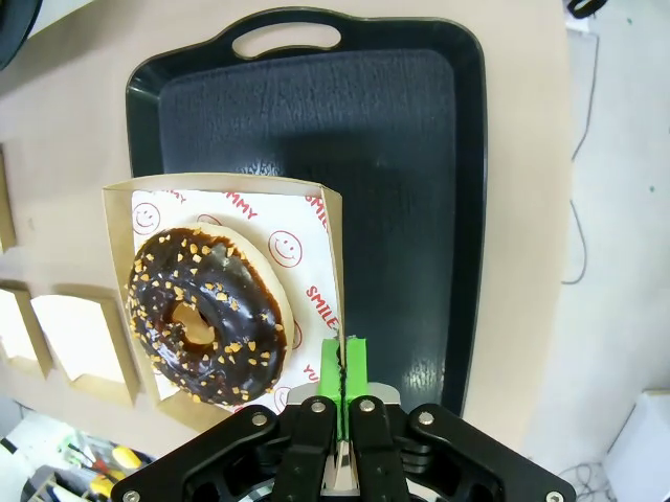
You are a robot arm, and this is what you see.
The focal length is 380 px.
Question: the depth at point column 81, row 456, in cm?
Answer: 70.0 centimeters.

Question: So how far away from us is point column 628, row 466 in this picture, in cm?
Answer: 112.3 centimeters.

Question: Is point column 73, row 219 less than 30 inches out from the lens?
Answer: Yes.

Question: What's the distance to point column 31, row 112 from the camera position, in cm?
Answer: 31.2 centimeters.

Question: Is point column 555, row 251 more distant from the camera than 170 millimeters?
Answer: Yes.

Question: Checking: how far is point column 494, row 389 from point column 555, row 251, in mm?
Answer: 145 millimeters.

